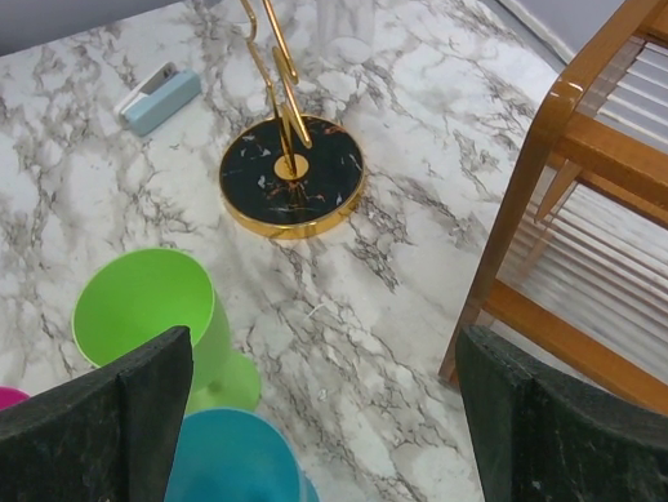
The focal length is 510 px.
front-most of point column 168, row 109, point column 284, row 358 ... point column 284, row 358
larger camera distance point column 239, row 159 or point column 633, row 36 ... point column 239, row 159
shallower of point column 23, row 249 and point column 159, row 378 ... point column 159, row 378
